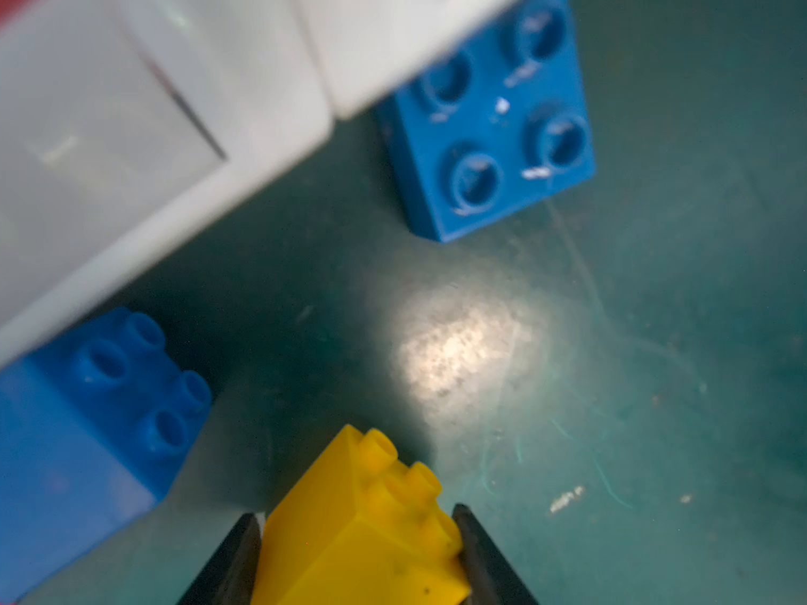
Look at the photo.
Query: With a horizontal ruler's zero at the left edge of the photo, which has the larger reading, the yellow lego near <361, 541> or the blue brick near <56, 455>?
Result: the yellow lego
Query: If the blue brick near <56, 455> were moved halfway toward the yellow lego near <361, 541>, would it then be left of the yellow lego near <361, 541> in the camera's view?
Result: yes
